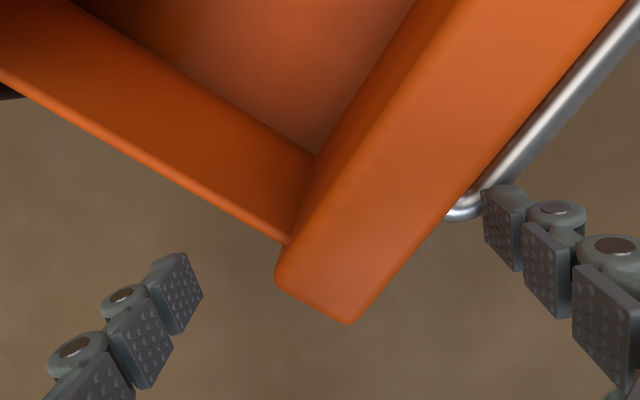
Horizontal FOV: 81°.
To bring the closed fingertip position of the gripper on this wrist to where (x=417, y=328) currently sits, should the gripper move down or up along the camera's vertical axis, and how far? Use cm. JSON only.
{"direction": "down", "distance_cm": 7.3}

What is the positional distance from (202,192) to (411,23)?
9.7 cm

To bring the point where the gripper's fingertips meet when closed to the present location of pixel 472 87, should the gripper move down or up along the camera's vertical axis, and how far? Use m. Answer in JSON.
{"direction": "up", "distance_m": 0.044}

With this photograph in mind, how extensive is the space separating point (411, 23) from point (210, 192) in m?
0.095

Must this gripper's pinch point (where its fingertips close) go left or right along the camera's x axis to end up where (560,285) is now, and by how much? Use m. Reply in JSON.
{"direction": "right", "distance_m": 0.058}

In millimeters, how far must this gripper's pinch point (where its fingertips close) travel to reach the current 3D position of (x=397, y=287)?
123

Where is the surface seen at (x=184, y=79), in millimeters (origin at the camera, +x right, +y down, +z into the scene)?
(-67, -60, 186)

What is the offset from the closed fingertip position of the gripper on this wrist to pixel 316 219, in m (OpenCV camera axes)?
(-0.006, -0.013, -0.049)

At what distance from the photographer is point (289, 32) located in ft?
0.607

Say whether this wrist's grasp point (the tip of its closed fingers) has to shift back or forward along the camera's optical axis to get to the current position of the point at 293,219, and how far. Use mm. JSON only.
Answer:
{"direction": "back", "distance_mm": 25}

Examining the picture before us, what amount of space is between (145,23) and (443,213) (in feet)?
0.580

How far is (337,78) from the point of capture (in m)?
0.191

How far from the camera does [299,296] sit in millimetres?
107

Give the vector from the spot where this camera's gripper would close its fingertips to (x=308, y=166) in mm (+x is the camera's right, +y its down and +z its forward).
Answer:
(-11, -35, 33)

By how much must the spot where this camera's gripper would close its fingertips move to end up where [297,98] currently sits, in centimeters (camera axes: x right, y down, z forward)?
(-1.7, -7.2, 4.8)

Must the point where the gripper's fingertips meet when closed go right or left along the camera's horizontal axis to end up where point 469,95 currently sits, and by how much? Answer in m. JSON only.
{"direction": "right", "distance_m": 0.029}

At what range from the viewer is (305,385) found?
0.291m

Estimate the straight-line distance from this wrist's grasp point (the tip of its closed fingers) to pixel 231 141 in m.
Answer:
0.059

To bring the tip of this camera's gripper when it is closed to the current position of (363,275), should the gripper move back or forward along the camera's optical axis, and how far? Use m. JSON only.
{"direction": "back", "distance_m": 0.046}

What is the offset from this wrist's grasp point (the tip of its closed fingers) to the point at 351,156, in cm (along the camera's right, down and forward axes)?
(0.3, -2.9, -5.3)
